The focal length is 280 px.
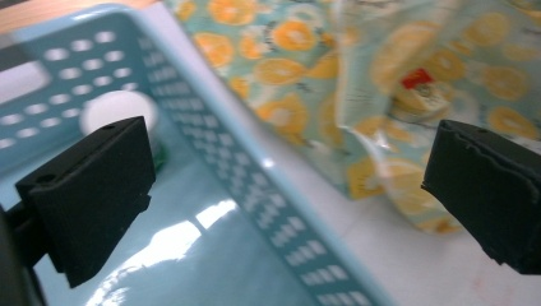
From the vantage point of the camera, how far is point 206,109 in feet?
0.517

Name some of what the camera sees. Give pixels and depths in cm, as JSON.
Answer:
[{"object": "cap", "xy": [118, 111], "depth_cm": 17.1}]

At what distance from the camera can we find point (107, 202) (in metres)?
0.065

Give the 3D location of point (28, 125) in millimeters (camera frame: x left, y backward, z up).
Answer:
(166, -188, 19)

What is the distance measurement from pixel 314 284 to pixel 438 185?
11.6 cm

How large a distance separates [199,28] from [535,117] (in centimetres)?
36.2

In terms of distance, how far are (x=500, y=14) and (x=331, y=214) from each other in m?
0.337

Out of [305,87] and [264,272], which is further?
[305,87]

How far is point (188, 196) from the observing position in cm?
20.7

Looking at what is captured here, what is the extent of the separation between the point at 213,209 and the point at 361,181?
0.112m

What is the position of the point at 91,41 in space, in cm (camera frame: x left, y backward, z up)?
(11.5, -17.6, 7.1)

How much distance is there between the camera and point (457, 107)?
0.287 meters

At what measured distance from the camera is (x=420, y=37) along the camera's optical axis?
7.11 inches

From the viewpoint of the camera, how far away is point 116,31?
18.1cm

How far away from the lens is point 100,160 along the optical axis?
6.3 centimetres

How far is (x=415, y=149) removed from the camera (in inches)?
10.05

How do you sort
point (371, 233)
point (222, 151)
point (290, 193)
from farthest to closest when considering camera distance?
point (371, 233), point (222, 151), point (290, 193)

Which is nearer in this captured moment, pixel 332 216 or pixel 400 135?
pixel 332 216
